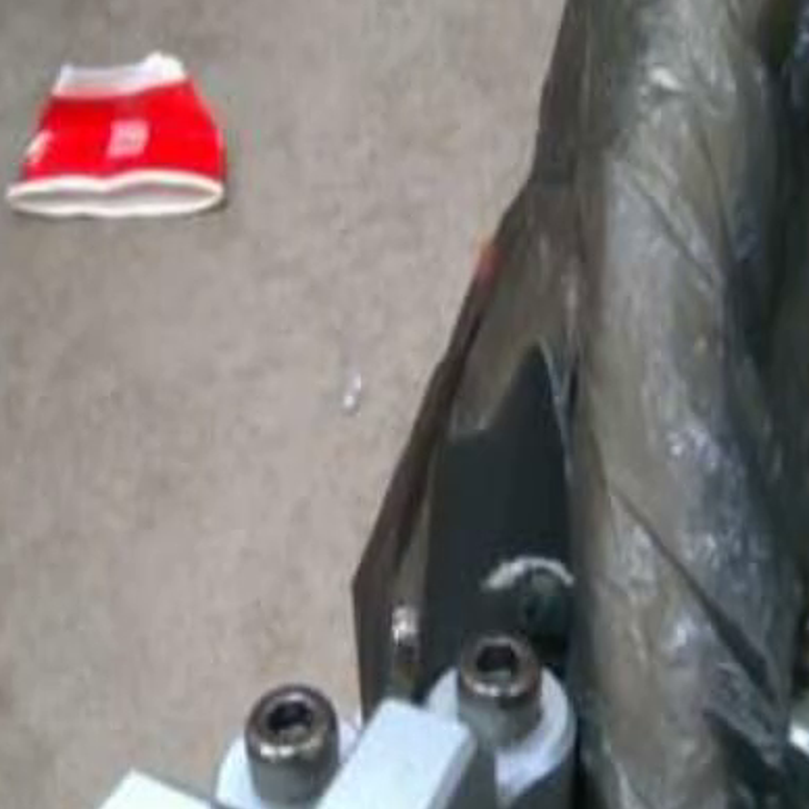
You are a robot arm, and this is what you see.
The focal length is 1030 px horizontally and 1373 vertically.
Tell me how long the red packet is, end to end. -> around 6 in
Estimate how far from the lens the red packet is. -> around 31 in
